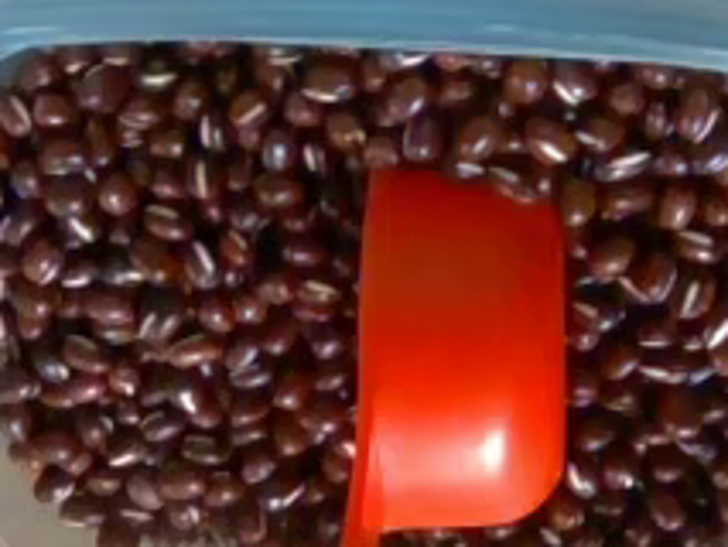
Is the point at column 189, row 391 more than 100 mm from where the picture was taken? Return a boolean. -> true
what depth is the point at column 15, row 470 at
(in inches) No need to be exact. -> approx. 7 in
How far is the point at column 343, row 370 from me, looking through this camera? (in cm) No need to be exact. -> approx. 17 cm
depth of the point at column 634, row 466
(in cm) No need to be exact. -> approx. 17 cm
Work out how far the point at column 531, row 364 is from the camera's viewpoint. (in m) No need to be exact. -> approx. 0.15 m
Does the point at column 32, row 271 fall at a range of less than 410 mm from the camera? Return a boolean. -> true
